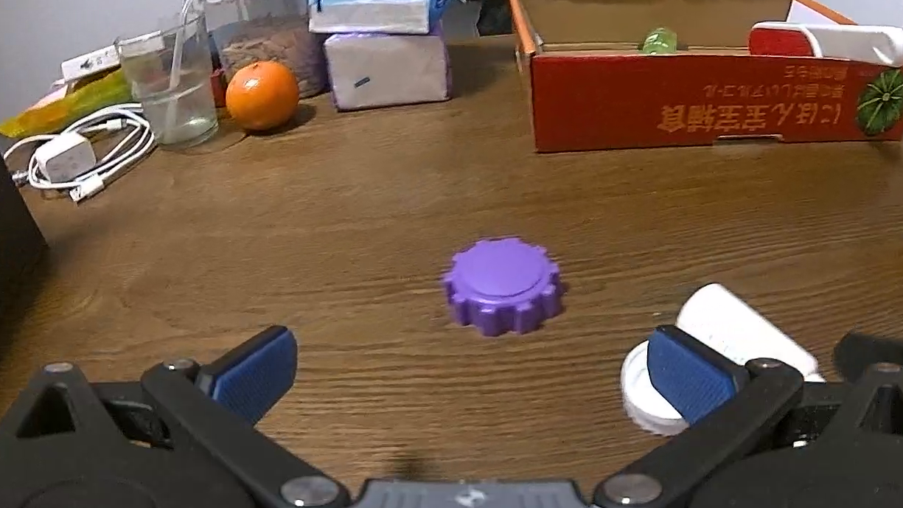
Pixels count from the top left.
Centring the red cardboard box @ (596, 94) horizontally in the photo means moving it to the left.
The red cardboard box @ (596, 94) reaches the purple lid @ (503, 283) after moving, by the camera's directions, 7 cm to the left, 11 cm down and 11 cm back.
